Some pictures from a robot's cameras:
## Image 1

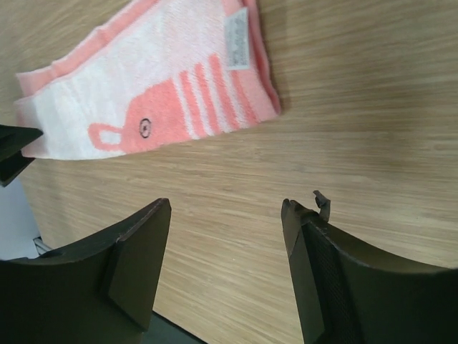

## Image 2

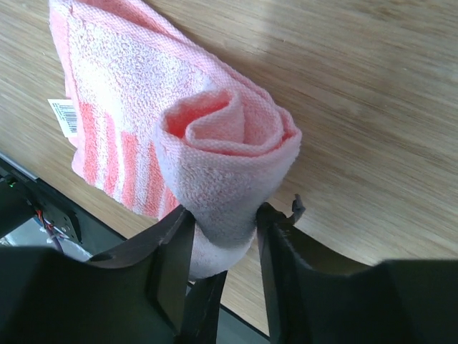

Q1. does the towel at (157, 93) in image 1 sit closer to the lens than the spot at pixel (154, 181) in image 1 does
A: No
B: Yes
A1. B: Yes

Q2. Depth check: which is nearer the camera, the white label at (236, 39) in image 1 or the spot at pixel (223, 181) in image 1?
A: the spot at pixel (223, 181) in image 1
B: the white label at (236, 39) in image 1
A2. B: the white label at (236, 39) in image 1

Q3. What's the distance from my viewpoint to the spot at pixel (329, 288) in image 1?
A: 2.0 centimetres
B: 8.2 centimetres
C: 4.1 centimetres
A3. B: 8.2 centimetres

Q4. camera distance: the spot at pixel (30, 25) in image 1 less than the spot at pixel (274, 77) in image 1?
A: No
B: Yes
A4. A: No

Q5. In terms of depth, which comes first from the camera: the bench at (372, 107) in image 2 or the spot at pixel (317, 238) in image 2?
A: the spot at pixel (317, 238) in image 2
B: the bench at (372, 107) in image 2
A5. B: the bench at (372, 107) in image 2

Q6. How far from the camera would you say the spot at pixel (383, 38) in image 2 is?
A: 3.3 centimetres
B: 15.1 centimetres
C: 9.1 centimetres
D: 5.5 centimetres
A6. C: 9.1 centimetres

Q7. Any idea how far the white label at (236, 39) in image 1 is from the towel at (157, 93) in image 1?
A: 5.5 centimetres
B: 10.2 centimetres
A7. B: 10.2 centimetres

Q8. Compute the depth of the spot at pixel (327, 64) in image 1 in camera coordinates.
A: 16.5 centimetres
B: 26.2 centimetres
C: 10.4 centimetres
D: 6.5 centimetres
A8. A: 16.5 centimetres

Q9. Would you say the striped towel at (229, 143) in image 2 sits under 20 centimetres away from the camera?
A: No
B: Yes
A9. B: Yes

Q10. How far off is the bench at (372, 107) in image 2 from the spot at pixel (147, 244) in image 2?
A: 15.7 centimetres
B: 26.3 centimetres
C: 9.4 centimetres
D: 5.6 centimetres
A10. C: 9.4 centimetres

